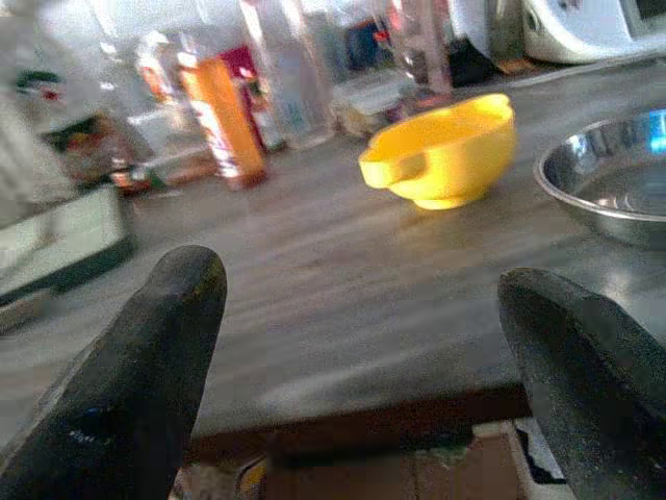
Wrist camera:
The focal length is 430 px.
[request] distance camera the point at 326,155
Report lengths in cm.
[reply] About 55.4 centimetres.
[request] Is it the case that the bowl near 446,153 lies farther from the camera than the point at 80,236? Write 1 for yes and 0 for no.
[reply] 0
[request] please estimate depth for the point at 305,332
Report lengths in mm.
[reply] Roughly 231 millimetres.
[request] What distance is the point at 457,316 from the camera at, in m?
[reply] Maybe 0.208 metres.
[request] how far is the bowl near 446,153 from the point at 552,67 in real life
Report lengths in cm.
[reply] 43.6 centimetres or so.
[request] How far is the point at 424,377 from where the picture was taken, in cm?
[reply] Roughly 18.3 centimetres.
